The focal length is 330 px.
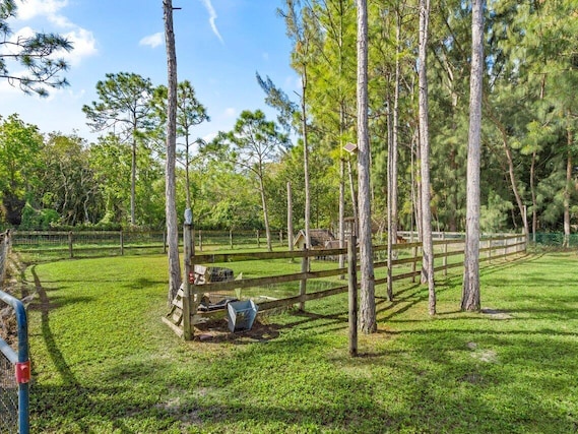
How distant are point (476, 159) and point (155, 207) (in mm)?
24978

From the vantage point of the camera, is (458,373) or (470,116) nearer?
(458,373)

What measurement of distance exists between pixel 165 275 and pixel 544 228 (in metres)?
28.6

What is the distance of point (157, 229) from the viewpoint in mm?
25698

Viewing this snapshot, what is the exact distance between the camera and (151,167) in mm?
27218

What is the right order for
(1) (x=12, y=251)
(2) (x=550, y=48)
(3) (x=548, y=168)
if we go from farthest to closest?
(3) (x=548, y=168), (1) (x=12, y=251), (2) (x=550, y=48)

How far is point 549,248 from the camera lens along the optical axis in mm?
19494

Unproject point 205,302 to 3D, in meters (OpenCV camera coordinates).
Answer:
(-1.35, 1.38, 5.35)

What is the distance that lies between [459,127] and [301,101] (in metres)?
13.6

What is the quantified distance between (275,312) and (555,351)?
147 inches

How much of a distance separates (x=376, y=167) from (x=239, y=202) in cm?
1123

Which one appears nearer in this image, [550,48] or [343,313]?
[343,313]

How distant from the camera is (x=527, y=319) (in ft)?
17.9

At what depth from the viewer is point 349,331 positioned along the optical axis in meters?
3.89

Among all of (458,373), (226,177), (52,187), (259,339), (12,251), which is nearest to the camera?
(458,373)

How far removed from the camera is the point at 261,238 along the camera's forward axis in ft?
82.7

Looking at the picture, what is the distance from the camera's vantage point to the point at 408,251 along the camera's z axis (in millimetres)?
18027

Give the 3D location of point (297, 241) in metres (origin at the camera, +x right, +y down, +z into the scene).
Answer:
(0.38, 1.17, 16.11)

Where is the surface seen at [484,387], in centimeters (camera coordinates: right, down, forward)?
(180, 158, 316)

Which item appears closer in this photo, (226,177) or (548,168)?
(226,177)

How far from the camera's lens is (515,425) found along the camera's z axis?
2.58 meters

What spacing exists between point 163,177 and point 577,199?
93.6 ft

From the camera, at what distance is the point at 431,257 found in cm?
604
